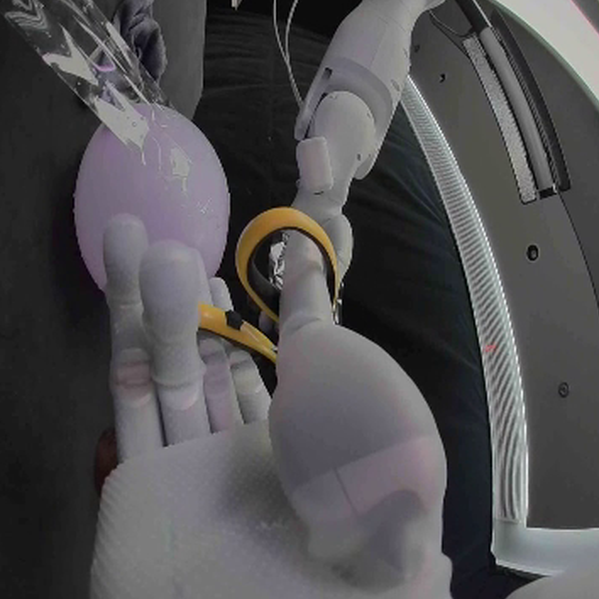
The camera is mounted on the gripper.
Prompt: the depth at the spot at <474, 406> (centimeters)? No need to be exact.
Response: 104 centimeters

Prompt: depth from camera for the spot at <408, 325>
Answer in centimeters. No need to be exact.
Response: 102 centimeters

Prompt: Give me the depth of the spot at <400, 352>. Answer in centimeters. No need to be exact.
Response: 96 centimeters

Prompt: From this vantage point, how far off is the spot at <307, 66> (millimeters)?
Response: 1483 millimeters

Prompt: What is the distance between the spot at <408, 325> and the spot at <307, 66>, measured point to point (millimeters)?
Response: 1717 millimeters

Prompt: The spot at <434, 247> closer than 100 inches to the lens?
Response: yes

